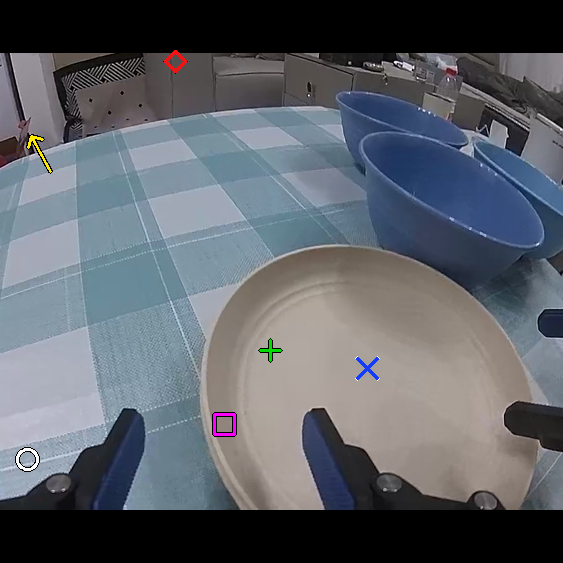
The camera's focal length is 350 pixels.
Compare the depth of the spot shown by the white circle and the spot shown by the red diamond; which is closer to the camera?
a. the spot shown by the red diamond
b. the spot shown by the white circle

b. the spot shown by the white circle

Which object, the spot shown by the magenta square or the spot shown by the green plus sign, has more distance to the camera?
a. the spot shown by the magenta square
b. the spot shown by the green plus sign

b. the spot shown by the green plus sign

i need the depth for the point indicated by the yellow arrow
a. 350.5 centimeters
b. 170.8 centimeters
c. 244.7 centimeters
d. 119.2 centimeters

d. 119.2 centimeters

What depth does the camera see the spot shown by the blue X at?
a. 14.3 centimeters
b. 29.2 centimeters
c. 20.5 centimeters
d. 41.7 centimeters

c. 20.5 centimeters

